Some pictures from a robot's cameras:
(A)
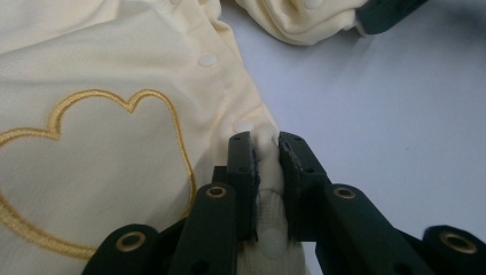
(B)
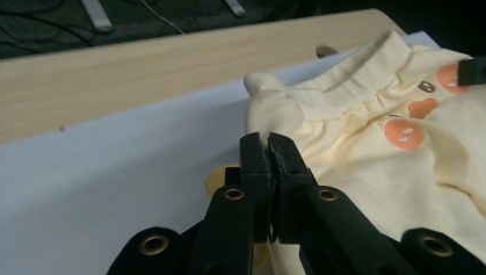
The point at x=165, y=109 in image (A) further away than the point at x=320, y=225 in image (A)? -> yes
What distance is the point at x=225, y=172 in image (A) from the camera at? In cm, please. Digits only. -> 8.0
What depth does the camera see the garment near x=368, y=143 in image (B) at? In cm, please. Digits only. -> 21.2
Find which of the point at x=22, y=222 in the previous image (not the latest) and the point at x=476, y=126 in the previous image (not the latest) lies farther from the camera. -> point at x=476, y=126 in the previous image (not the latest)
